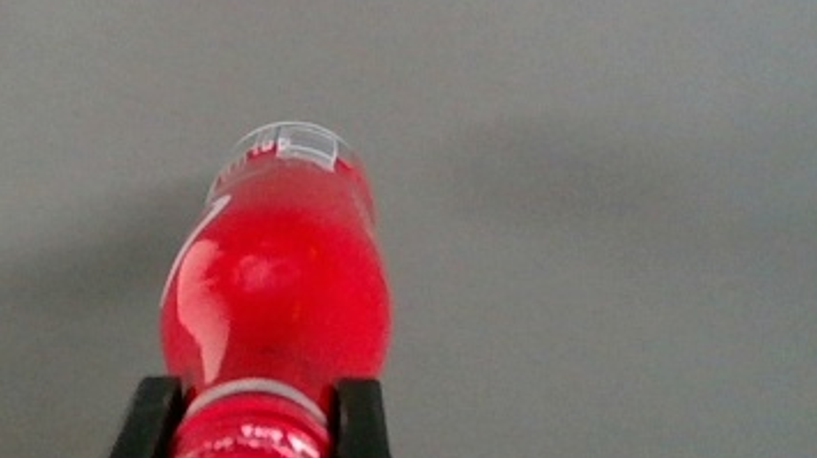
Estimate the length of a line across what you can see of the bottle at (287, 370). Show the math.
Physical size ≈ 4.0 cm
Edges: (167, 368), (377, 373)
Apparent size = √((377 − 167)² + (373 − 368)²) = 210 px
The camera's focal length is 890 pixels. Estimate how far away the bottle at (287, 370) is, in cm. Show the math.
Distance from the camera = focal length × physical size ÷ apparent size = 890 × 4.0 ÷ 210 = 17.0 cm
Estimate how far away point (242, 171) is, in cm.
22.2
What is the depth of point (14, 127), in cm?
46.3
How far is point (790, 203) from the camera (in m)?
0.471
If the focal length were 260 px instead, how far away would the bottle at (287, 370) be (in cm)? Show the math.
Distance from the camera = focal length × physical size ÷ apparent size = 260 × 4.0 ÷ 210 = 5.0 cm
